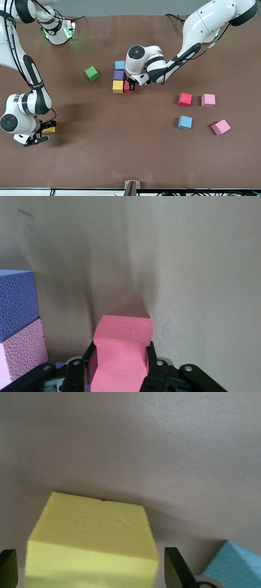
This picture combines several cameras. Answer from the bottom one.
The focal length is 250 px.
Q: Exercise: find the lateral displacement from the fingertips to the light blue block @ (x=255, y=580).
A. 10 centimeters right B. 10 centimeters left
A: A
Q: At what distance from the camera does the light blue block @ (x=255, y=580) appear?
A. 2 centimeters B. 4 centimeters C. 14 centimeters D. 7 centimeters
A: C
